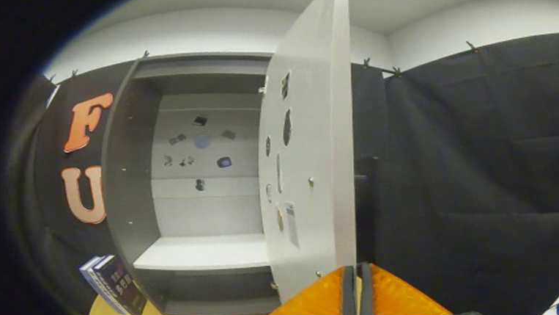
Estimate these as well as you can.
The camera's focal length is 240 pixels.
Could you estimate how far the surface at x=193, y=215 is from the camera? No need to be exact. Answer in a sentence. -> From the viewpoint of this photo, the surface at x=193, y=215 is 75 cm away.
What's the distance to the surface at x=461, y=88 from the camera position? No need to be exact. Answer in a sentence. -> In camera coordinates, the surface at x=461, y=88 has a depth of 88 cm.
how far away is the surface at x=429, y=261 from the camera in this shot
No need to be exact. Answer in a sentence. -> The distance between the lens and the surface at x=429, y=261 is 90 cm.
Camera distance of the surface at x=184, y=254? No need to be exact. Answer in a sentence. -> Seen from the camera, the surface at x=184, y=254 lies at a depth of 58 cm.
